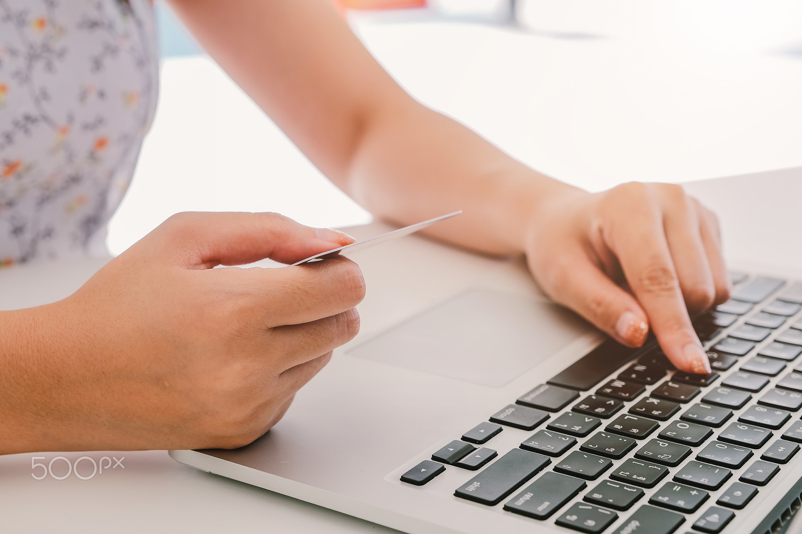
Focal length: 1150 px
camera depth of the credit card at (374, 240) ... 47.4 centimetres
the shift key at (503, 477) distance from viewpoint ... 47.8 centimetres
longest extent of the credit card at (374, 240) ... 7.3 centimetres
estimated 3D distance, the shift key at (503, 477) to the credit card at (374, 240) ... 11.2 centimetres
